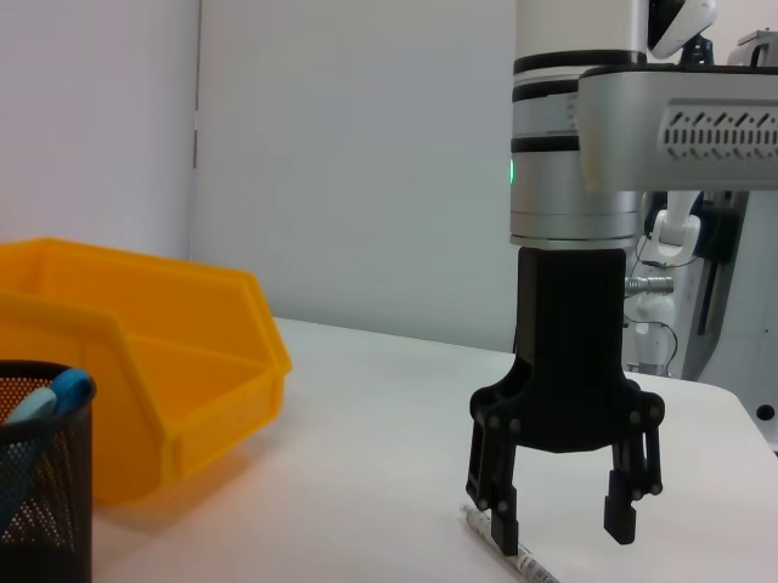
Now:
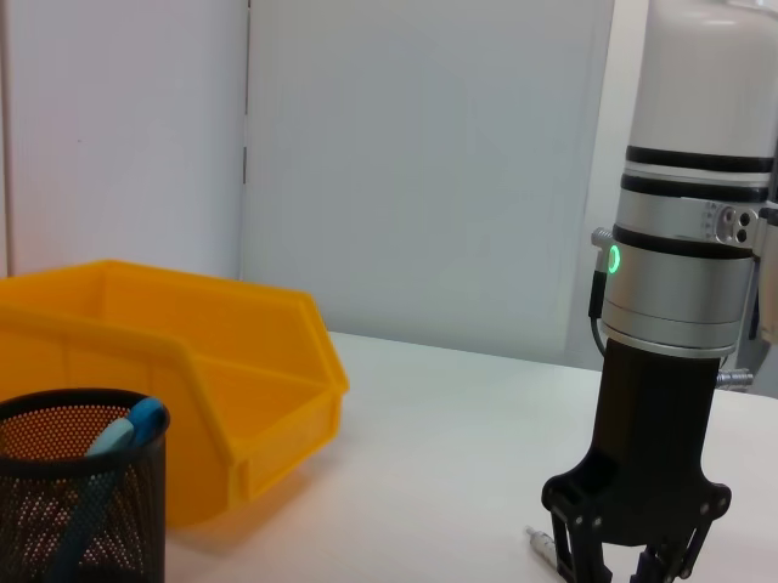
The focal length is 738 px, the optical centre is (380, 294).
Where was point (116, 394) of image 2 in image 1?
[41, 365]
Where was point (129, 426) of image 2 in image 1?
[51, 396]
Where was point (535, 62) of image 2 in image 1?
[485, 52]
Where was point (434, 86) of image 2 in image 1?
[386, 74]
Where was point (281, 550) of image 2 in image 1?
[216, 528]
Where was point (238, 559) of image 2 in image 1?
[171, 536]
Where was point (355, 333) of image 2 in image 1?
[306, 320]
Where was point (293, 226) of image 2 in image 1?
[244, 212]
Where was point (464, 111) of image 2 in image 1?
[416, 99]
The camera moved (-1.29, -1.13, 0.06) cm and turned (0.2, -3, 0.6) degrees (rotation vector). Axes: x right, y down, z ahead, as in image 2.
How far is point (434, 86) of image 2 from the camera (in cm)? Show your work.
In image 1: (386, 74)
Lens distortion: small
Corrected for the turn = (386, 74) rotated by (-0.2, 3, -0.6) degrees = (422, 76)
Parallax in x = 422 - 434 = -12 px
Pixels from centre = 422 - 380 = 42 px
Depth = (focal length · move right - pixels from centre · move ahead) / parallax = (738 · (-1.29) - 42 · 0.06) / (-12) = (-952.02 - 2.52) / (-12) = -954.54 / (-12) = 79.5 cm
